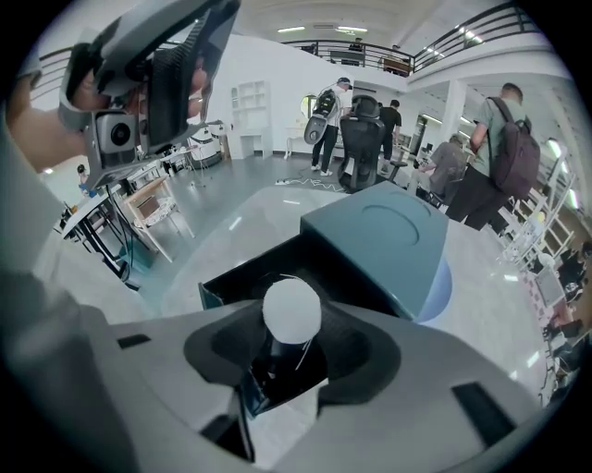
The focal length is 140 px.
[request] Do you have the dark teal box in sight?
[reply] yes
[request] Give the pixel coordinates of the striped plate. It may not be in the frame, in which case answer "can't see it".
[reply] can't see it
